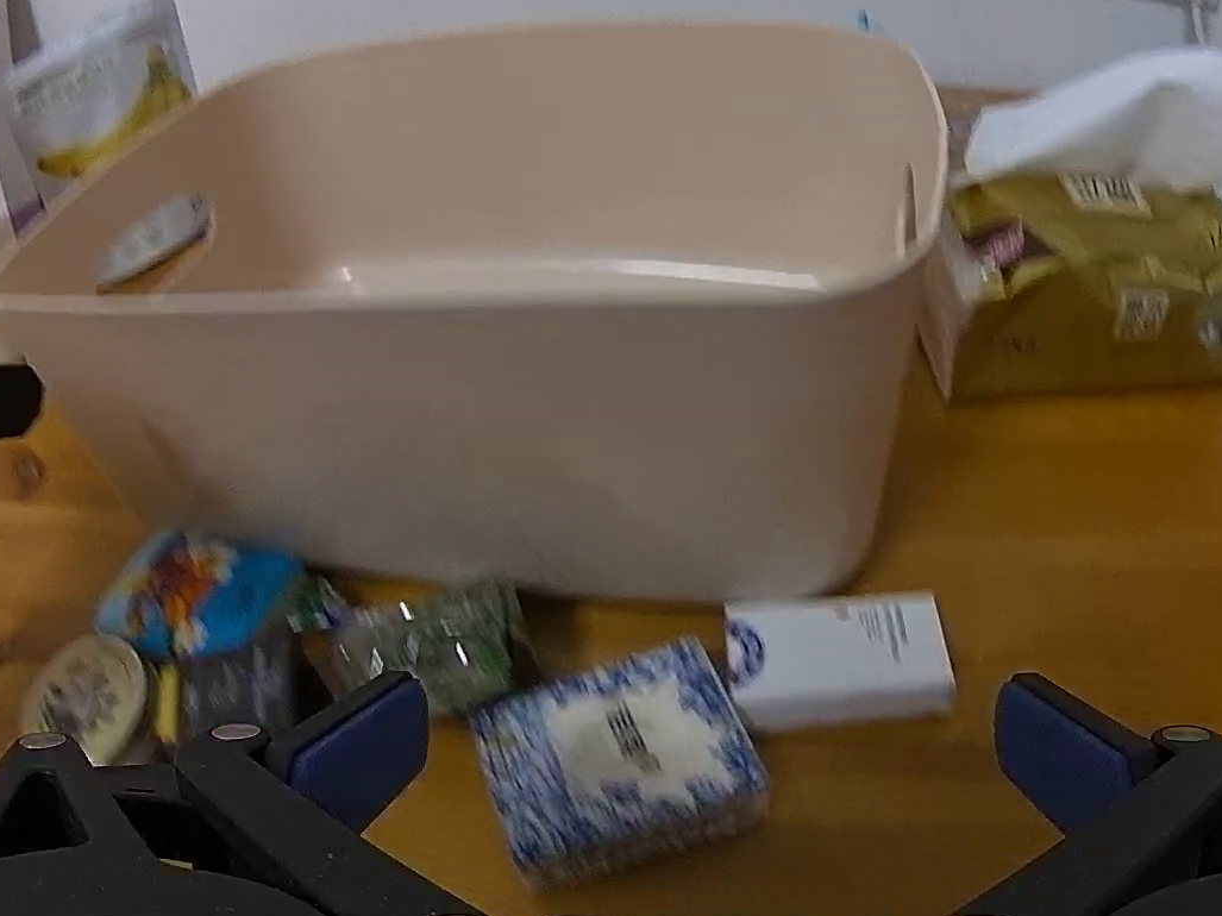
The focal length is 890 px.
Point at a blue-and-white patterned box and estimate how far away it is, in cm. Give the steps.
Position in the image: (620, 764)
Edge pixels: (492, 807), (745, 725)
Size in the image = √((745 - 492)² + (807 - 725)²) = 266 px
Real size ≈ 6.4 cm
Depth = focal length × real size / size in the image = 890 × 6.4 / 266 = 21.4 cm
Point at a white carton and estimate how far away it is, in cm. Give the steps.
Position in the image: (840, 659)
Edge pixels: (725, 671), (950, 655)
Size in the image = √((950 - 725)² + (671 - 655)²) = 226 px
Real size ≈ 6.0 cm
Depth = focal length × real size / size in the image = 890 × 6.0 / 226 = 23.6 cm
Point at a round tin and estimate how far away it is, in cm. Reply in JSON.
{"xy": [87, 692], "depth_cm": 21.7}
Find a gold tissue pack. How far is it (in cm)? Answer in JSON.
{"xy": [1102, 282], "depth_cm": 28.5}
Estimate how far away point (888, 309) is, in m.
0.180
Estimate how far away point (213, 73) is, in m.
0.580
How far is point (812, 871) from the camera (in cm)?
20.4
